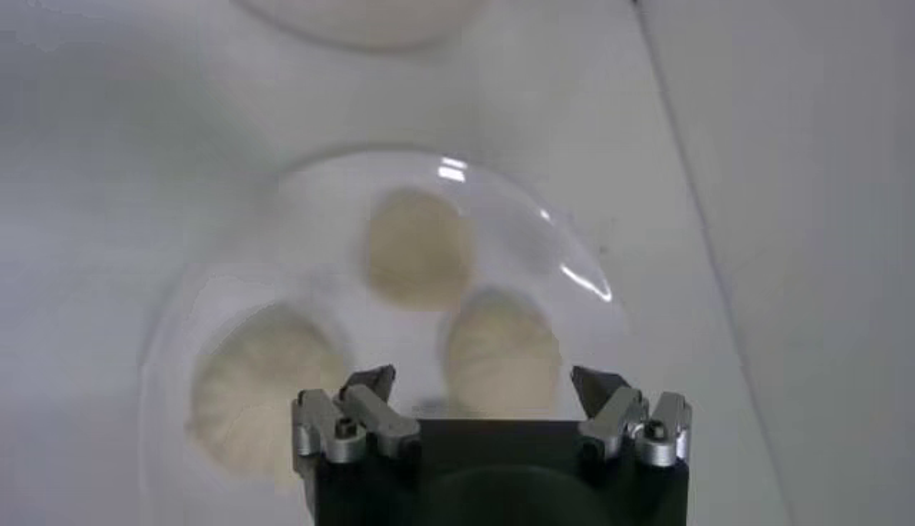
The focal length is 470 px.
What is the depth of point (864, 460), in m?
0.320
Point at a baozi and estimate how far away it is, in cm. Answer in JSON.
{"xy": [501, 350], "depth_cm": 32.8}
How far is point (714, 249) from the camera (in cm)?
40.6
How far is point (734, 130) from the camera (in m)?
0.418
